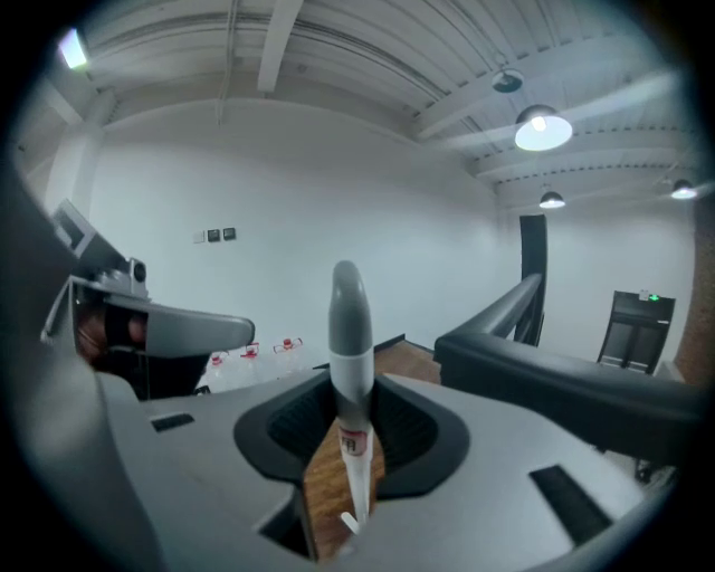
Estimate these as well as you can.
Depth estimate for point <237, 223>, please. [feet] 3.8 ft.
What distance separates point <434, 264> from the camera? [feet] 7.5 ft.
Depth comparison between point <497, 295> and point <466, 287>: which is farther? Point <497, 295>.
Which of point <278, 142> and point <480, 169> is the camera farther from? Point <480, 169>.
